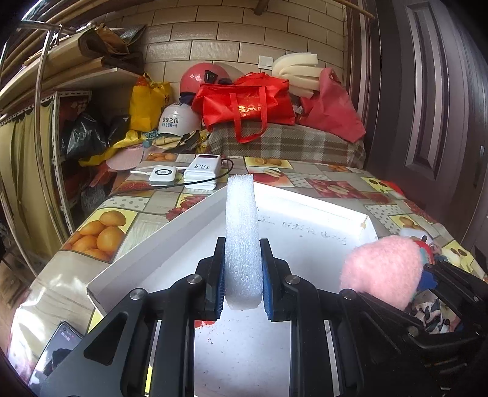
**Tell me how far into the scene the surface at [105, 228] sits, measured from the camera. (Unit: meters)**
About 0.227 meters

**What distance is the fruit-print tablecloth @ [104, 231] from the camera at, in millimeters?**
About 219 millimeters

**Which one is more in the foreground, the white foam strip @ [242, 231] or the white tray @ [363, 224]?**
The white foam strip

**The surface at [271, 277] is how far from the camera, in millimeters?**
About 82 millimeters

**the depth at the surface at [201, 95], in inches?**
About 25.6 inches

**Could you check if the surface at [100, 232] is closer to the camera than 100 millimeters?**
No

